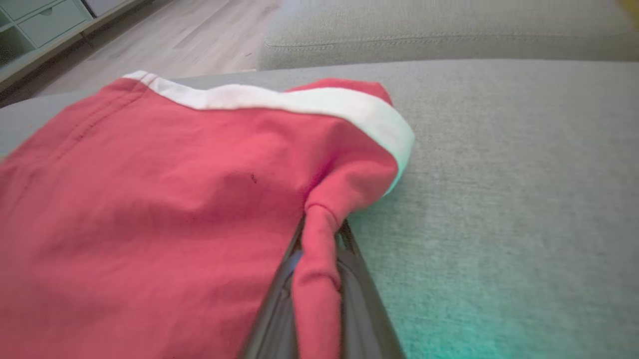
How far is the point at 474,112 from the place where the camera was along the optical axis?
14.8 centimetres

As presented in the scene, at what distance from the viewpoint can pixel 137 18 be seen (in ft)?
6.457

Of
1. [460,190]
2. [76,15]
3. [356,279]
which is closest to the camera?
[356,279]

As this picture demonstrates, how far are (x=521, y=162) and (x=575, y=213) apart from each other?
3.2 cm

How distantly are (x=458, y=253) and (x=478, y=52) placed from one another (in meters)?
0.333

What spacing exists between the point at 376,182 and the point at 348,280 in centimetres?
4.1

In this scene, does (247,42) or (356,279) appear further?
(247,42)

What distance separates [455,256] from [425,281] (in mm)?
16

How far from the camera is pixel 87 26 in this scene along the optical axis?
1540mm

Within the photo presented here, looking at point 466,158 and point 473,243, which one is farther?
point 466,158

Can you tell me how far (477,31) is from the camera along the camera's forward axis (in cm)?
30.4

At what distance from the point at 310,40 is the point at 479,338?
0.402 meters

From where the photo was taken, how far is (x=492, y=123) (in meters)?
0.140

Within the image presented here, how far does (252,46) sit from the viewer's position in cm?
120.6

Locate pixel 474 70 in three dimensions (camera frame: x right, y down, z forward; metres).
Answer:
(0.121, -0.101, 0.189)

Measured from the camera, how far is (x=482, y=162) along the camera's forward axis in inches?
4.78

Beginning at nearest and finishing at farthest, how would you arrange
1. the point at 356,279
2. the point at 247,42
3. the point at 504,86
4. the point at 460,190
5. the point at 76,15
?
1. the point at 356,279
2. the point at 460,190
3. the point at 504,86
4. the point at 247,42
5. the point at 76,15

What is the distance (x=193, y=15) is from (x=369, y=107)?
7.558ft

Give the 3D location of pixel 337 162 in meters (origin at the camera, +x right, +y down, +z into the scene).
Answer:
(0.007, -0.014, 0.095)

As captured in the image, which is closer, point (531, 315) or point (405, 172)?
point (531, 315)

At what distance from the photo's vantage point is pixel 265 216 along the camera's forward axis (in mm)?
96

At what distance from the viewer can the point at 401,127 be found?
0.099 meters

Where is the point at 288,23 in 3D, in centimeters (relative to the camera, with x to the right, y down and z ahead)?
(-4.9, -27.8, 38.3)
